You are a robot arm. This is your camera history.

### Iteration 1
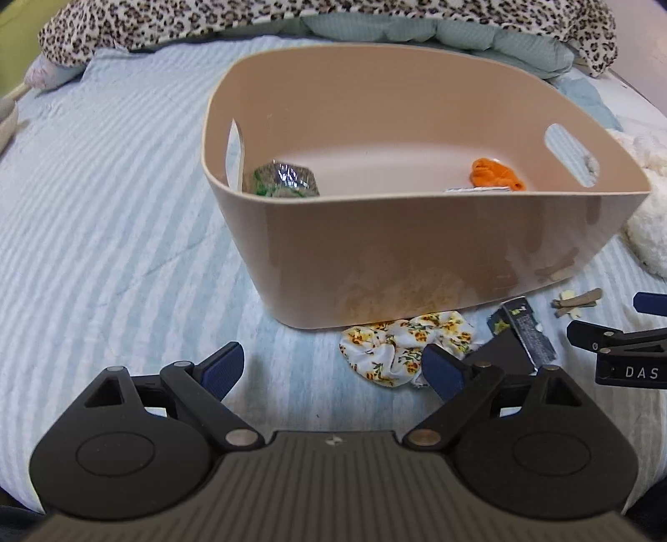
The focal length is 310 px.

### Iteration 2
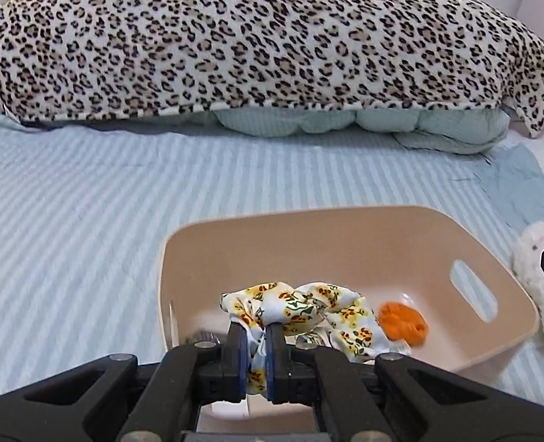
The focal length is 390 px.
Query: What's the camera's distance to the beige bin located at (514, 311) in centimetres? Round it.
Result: 30cm or so.
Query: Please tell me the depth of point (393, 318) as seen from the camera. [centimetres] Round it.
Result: Looks like 40cm.
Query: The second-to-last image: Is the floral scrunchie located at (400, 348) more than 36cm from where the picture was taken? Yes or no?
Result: no
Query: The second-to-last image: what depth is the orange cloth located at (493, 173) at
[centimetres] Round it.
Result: Maybe 27cm.
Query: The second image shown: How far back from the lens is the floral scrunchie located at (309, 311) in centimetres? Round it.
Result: I'd say 15cm.
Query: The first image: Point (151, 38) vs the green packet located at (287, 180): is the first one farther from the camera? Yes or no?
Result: yes
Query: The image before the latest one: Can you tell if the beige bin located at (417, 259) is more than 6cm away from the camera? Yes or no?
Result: yes
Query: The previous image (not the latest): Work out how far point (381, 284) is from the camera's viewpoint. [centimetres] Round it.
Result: That's 14cm.
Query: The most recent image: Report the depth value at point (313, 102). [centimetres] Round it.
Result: About 74cm.
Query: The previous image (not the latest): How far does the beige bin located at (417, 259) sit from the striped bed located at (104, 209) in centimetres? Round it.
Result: My estimate is 29cm.
